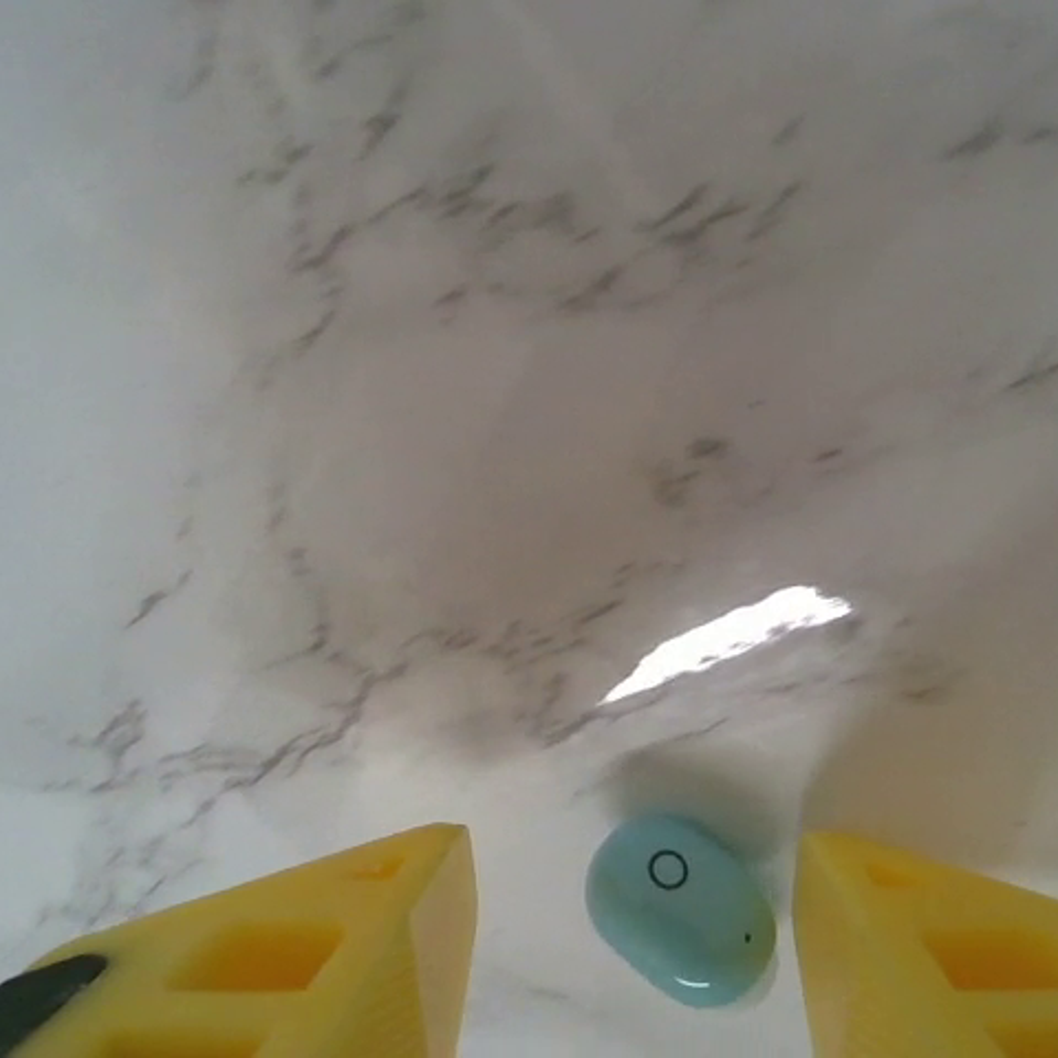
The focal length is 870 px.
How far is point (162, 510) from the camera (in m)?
0.094
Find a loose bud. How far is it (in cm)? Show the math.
Pixel: (682, 909)
Endpoints: (604, 843), (766, 978)
Span in pixels = sqrt((766 - 604)**2 + (978 - 843)**2) = 211 px
Real span ~ 2.3 cm
Depth = focal length * real span / span in pixels = 870 * 2.3 / 211 = 9.5 cm
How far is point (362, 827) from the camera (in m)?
0.115
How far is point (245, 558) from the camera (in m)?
0.095
